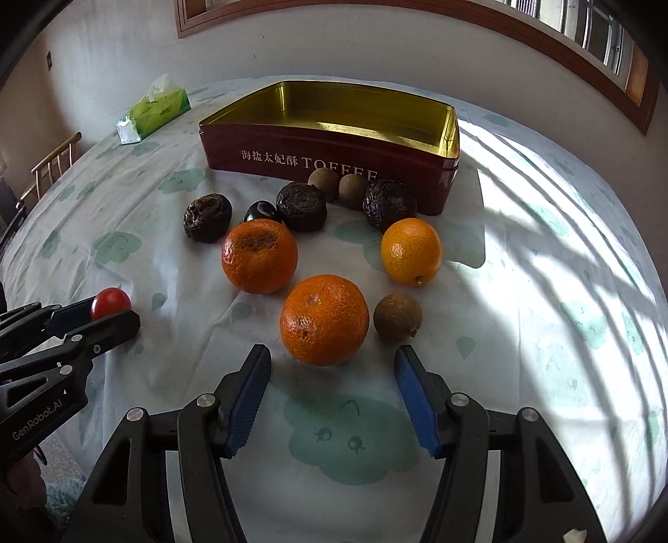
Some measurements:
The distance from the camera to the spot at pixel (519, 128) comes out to 35.3 cm.
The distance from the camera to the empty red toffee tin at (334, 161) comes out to 17.4 cm.
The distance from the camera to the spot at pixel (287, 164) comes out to 18.9 cm.
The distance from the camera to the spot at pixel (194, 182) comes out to 21.0 cm.
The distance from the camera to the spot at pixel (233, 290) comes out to 14.4 cm.
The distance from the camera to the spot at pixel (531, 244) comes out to 17.1 cm.
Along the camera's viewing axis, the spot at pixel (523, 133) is 34.3 cm out.
